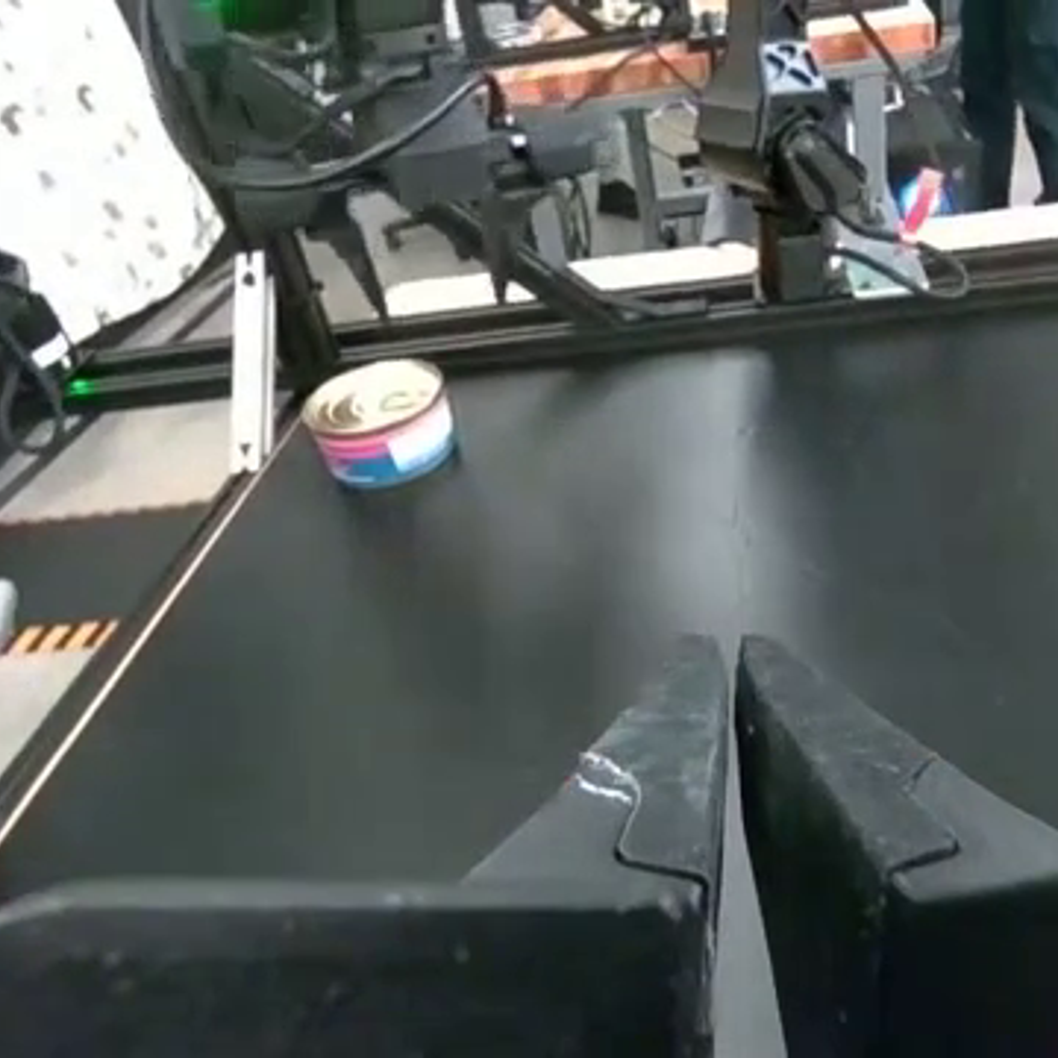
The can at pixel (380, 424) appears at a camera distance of 56 centimeters.
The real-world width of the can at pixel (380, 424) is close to 8 centimeters.
